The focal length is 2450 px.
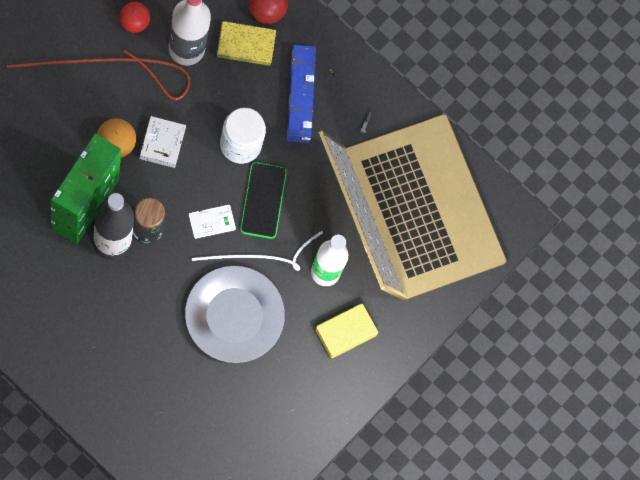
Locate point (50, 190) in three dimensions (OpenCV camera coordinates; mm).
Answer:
(-544, -100, 4935)

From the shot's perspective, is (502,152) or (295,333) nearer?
(295,333)

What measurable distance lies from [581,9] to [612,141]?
345 millimetres

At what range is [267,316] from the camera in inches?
193.17

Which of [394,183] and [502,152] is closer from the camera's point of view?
[394,183]

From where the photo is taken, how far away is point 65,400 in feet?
15.836

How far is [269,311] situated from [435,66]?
1.246 m

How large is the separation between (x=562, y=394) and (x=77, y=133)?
4.760 ft

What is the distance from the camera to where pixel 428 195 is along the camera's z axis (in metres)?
5.003

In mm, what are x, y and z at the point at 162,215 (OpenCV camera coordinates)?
(-310, -48, 4811)

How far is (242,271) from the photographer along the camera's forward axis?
4.919 metres

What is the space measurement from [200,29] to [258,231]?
427mm

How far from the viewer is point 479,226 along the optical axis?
4.998 metres

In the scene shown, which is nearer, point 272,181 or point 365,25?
point 272,181

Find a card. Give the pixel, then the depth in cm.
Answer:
(212, 221), 495.3 cm

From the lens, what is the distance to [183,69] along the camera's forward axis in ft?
16.488

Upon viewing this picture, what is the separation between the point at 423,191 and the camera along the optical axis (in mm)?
5004

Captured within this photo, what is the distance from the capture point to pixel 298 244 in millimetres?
4960

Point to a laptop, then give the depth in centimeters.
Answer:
(416,207), 499.3 centimeters
